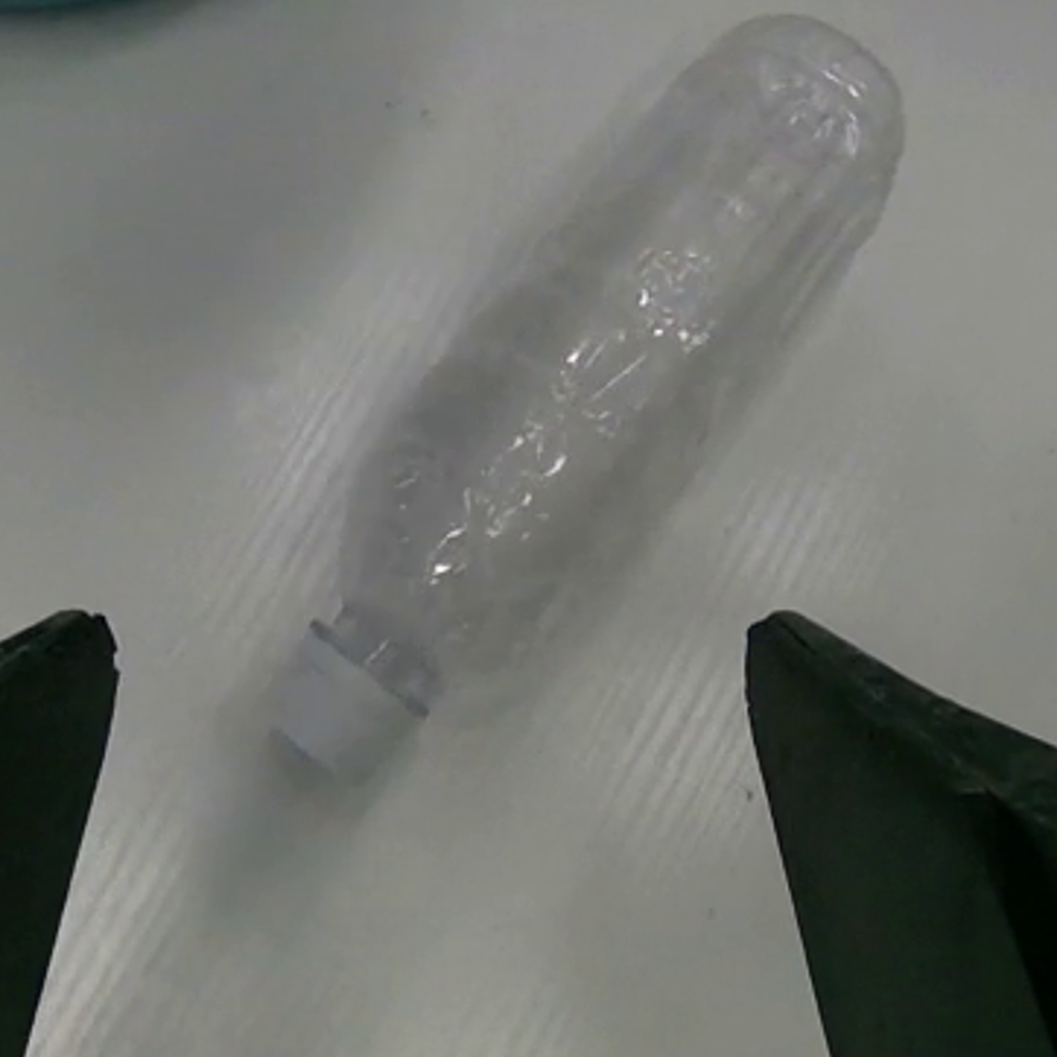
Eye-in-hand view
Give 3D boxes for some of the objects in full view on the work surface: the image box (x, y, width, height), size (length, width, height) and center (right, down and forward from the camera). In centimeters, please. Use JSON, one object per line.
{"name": "clear plastic bottle", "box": [274, 18, 628, 762], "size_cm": [20.1, 6.3, 6.2], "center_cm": [1.4, -2.8, 27.1]}

